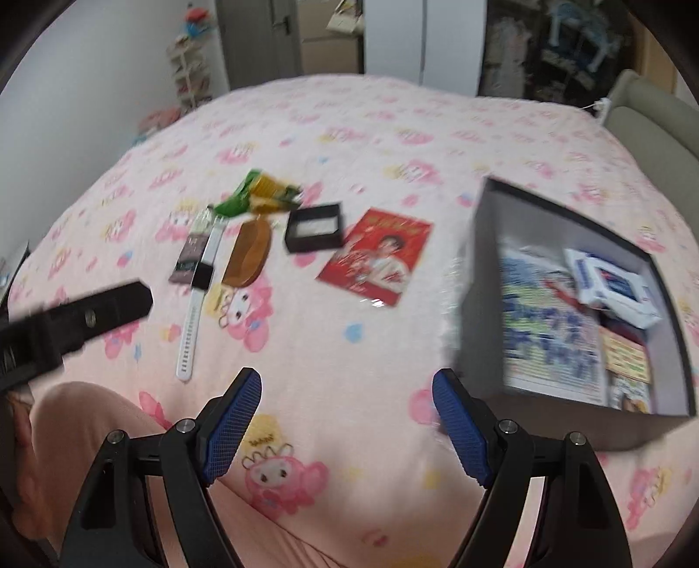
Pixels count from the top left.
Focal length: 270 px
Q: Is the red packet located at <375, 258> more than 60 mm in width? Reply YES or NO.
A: YES
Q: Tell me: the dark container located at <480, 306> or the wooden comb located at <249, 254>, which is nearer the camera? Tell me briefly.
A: The dark container, by the look of it.
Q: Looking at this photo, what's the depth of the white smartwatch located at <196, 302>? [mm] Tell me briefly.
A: Around 275 mm.
